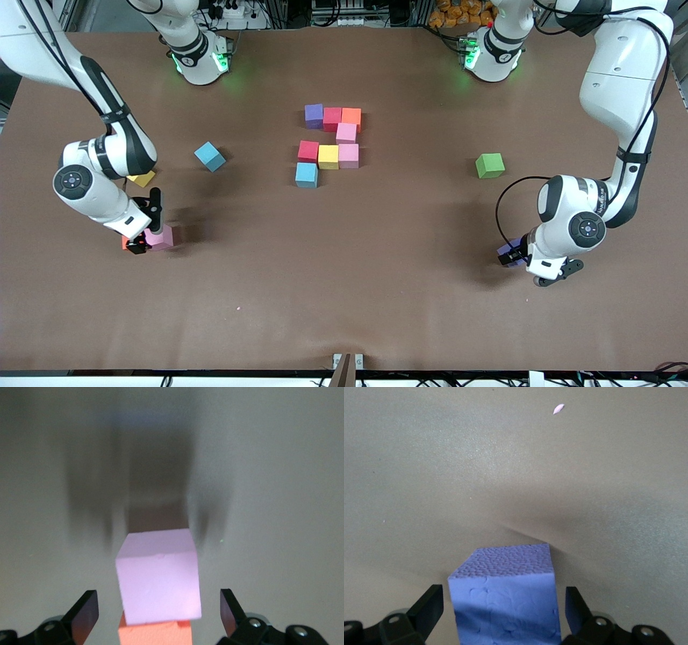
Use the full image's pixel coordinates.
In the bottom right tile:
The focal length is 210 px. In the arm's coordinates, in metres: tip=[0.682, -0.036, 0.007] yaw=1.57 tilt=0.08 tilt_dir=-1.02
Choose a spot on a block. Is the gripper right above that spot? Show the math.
Block: at (505, 596)
Spot straight below the gripper: (504, 597)
Error right in the picture: about 0.008 m
Error up in the picture: about 0.026 m
Picture right, in the arm's axes = (cos(yaw), sin(yaw)) = (cos(1.57), sin(1.57)) = (0.001, 1.000)
Picture up, in the arm's axes = (-sin(yaw), cos(yaw)) = (-1.000, 0.001)
Move = error right * picture right + error up * picture up = 0.008 * (0.001, 1.000) + 0.026 * (-1.000, 0.001) = (-0.026, 0.008) m
Goal = tip + move = (0.682, -0.036) + (-0.026, 0.008) = (0.656, -0.028) m
Distance to move = sqrt((-0.026)^2 + 0.008^2) = 0.027 m
Lined up (within 0.02 m)? 0.027 >= 0.02, so no
